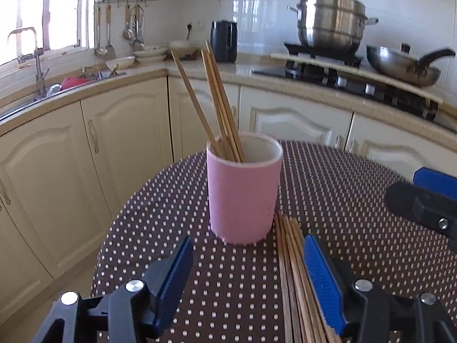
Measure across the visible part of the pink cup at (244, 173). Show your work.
Actual span: about 13.1 cm
Opposite edges: (244, 131), (244, 244)
Span in pixels = 244 - 131 = 113 px
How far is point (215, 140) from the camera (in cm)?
25.1
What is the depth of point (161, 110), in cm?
98.6
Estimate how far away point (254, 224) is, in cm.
25.4
